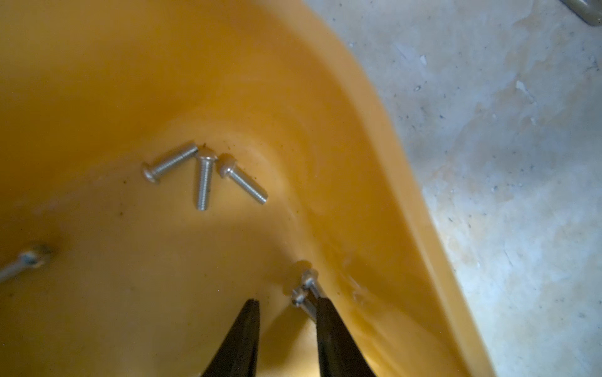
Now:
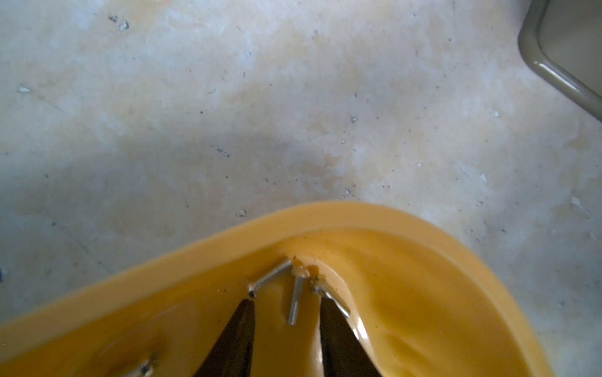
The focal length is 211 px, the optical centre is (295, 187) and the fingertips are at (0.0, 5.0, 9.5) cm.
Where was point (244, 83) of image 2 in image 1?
out of view
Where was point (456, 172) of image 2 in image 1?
[393, 53]
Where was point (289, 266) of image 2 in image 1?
[193, 153]
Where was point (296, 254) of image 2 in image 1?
[207, 141]
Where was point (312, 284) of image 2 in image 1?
[219, 168]
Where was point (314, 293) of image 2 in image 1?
[225, 178]
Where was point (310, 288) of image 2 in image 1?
[219, 173]
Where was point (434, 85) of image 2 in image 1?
out of view
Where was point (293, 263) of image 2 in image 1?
[198, 150]
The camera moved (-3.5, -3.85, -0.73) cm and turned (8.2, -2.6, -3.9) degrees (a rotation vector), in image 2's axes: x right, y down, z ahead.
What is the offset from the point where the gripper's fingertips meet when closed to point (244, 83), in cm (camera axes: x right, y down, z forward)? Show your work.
In image 1: out of view, so can't triangulate
Depth by eye ≈ 11.8 cm
Right of the camera ≈ -2.9 cm
Down from the camera ≈ -5.5 cm
From the fingertips = (right, down, depth) − fingertips = (-2.9, -5.5, 11.8) − (0.0, 5.0, 9.5) = (-2.9, -10.5, 2.3) cm
Between the fingers? no
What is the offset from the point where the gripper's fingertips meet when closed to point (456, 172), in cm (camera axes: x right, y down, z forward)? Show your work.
In image 1: (393, 53)
Lens distortion: small, but non-square pixels can throw off triangulation
Depth by eye ≈ 12.7 cm
Right of the camera = (x − centre x) × depth / focal length = (456 − 295) × 12.7 / 211 = 9.7 cm
Down from the camera = (y − centre y) × depth / focal length = (172 − 187) × 12.7 / 211 = -0.9 cm
From the fingertips = (right, down, depth) − fingertips = (9.7, -0.9, 12.7) − (0.0, 5.0, 9.5) = (9.7, -5.9, 3.2) cm
Between the fingers? no
